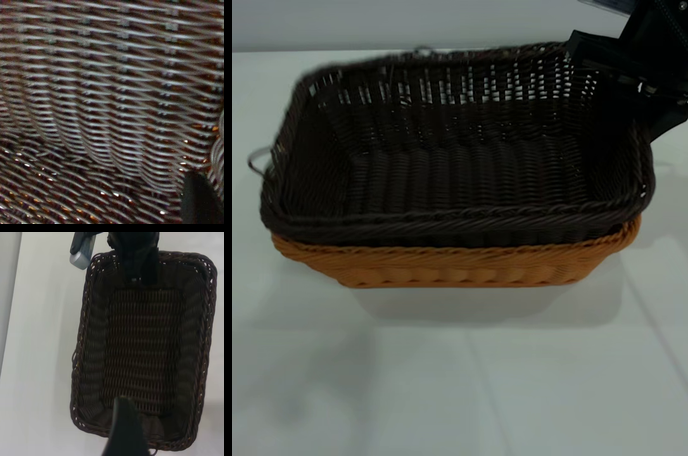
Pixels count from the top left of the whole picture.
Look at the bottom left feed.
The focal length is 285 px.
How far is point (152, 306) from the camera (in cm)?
56.5
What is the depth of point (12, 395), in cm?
69.3
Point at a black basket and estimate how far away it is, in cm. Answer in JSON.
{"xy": [145, 349], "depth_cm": 55.8}
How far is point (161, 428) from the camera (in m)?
0.48
